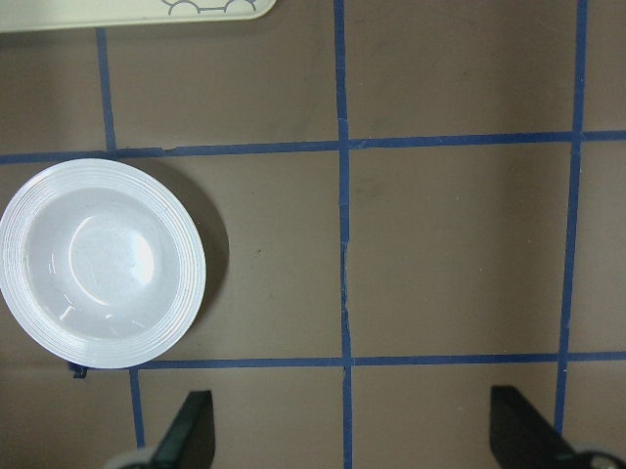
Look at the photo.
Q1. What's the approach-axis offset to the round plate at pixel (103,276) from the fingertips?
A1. 0.335 m

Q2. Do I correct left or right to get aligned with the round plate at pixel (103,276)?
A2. left

